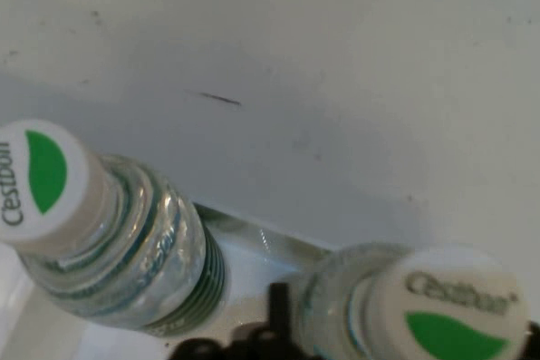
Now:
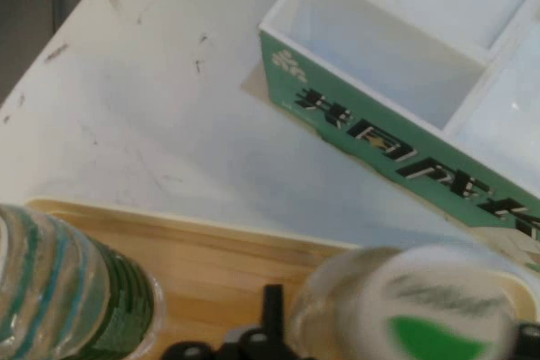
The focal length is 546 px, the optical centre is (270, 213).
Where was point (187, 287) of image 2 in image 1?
out of view
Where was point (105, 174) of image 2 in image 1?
out of view
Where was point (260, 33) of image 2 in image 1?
out of view
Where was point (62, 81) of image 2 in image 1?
out of view
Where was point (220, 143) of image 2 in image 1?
out of view
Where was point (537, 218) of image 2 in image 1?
out of view
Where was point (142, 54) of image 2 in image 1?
out of view
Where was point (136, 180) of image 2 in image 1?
out of view
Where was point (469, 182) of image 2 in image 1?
out of view
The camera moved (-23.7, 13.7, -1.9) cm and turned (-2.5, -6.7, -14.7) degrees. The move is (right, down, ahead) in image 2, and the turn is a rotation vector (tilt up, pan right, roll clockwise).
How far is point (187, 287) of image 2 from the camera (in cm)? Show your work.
In image 1: out of view, so can't triangulate
Estimated depth ≈ 32.5 cm
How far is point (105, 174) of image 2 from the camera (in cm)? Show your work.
In image 1: out of view, so can't triangulate
Estimated depth ≈ 35.3 cm
